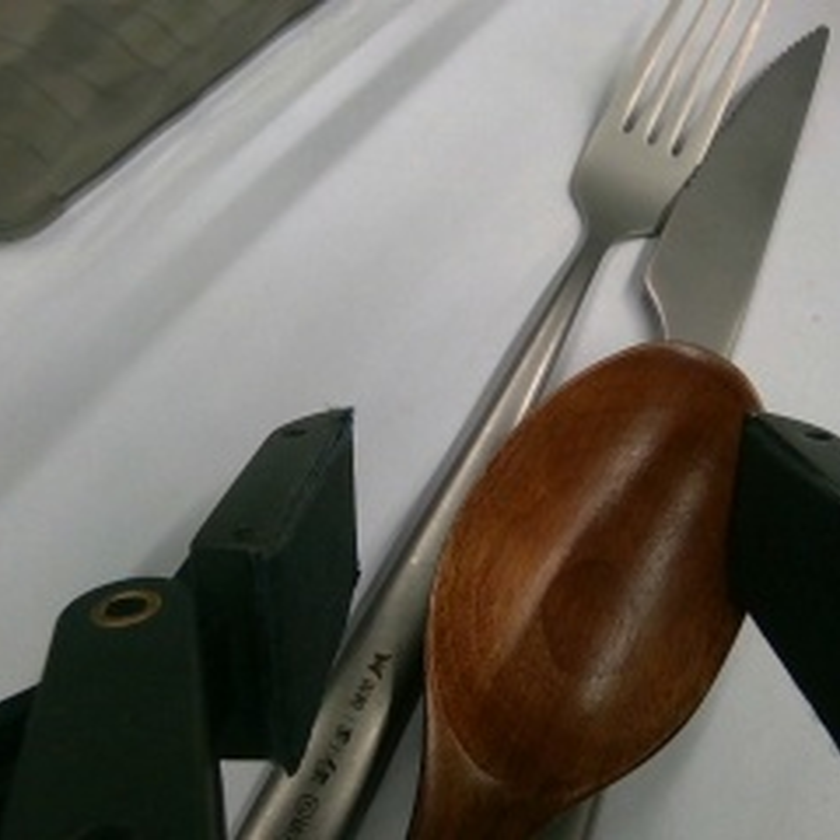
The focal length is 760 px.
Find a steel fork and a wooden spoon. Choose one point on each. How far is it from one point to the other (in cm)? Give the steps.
Steel fork: at (666, 106), depth ≈ 17.4 cm
Wooden spoon: at (586, 621), depth ≈ 8.8 cm
Gap in the image plane ≈ 10.0 cm
Depth gap = 17.4 - 8.8 = 8.6 cm
Total distance = sqrt(gap in the image plane^2 + depth gap^2) = sqrt(10.0^2 + 8.6^2) = 13.2 cm
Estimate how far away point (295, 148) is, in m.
0.156
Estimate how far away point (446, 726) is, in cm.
8.4
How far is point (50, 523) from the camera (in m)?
0.116
